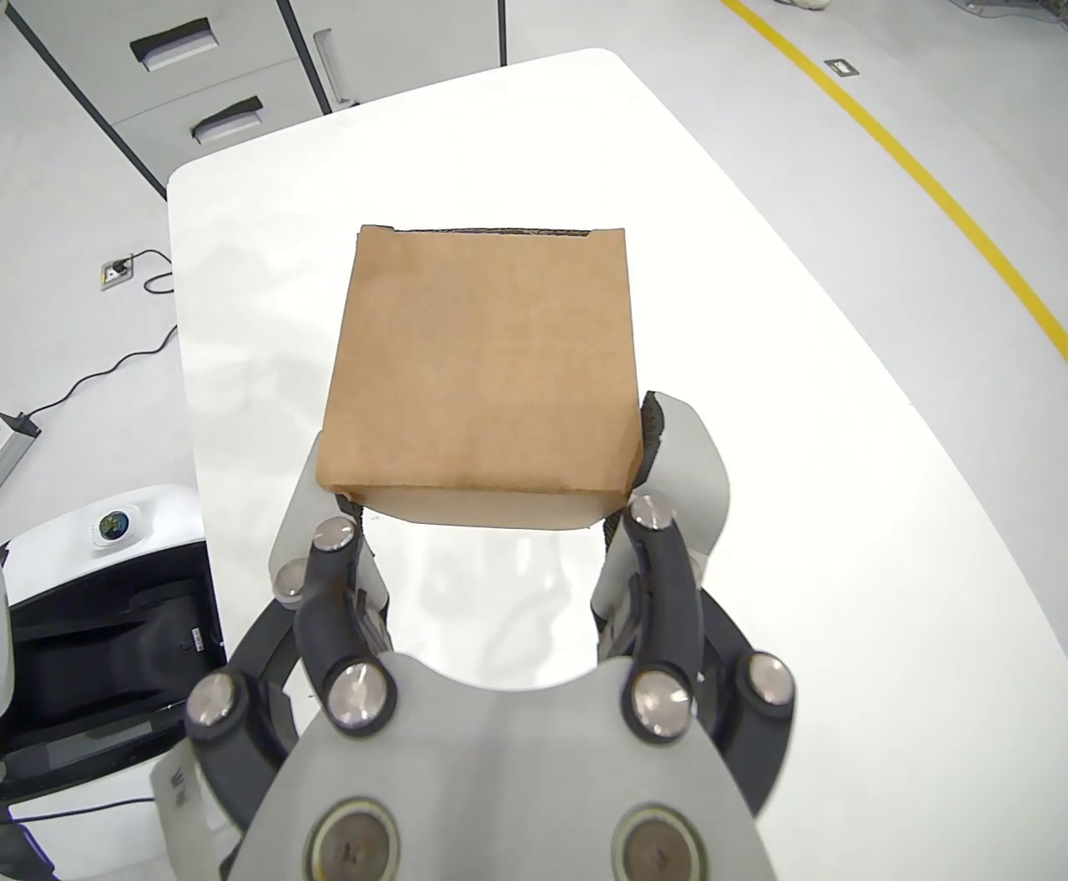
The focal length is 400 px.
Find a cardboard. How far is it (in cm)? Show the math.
Location: (484, 399)
Endpoints: (332, 375), (635, 379)
Size in pixels = √((635 − 332)² + (379 − 375)²) = 303 px
True size ≈ 7.8 cm
Distance = focal length × true size ÷ size in pixels = 400 × 7.8 ÷ 303 = 10.3 cm
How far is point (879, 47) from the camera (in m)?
1.700
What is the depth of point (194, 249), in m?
0.420
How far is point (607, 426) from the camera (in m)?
0.099
